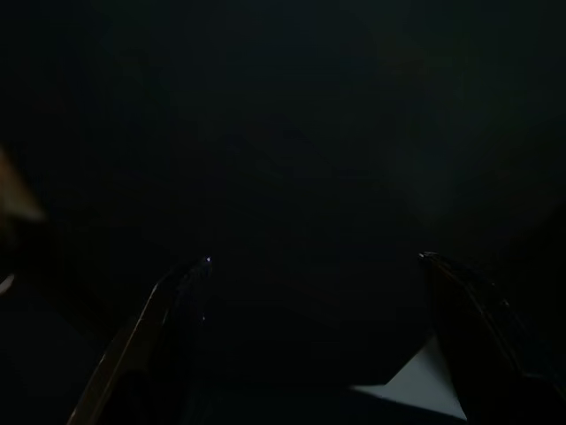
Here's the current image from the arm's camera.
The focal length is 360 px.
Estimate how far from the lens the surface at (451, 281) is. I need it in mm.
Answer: ~92 mm
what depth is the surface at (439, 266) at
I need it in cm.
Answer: ~10.0 cm
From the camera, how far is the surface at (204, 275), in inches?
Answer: ~4.1 in
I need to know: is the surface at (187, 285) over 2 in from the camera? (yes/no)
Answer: yes
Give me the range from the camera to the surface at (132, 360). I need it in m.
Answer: ~0.069 m
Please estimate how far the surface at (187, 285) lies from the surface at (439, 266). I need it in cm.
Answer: ~6.9 cm
